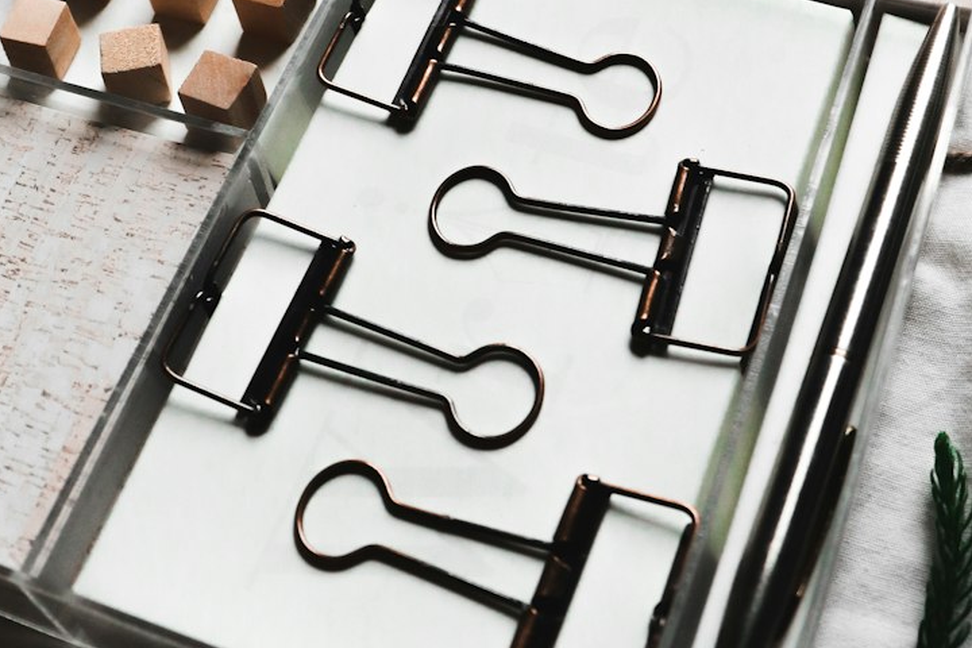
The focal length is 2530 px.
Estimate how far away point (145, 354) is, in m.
0.41
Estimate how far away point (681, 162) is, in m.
0.43
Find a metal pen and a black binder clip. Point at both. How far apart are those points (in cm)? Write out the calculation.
Metal pen: pixel (824, 404), depth ≈ 39.2 cm
Black binder clip: pixel (547, 589), depth ≈ 38.7 cm
Gap in the image plane ≈ 5.1 cm
Depth gap = 39.2 − 38.7 = 0.5 cm
Total distance = √(gap in the image plane² + depth gap²) = √(5.1² + 0.5²) = 5.1 cm
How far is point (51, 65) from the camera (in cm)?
44.5
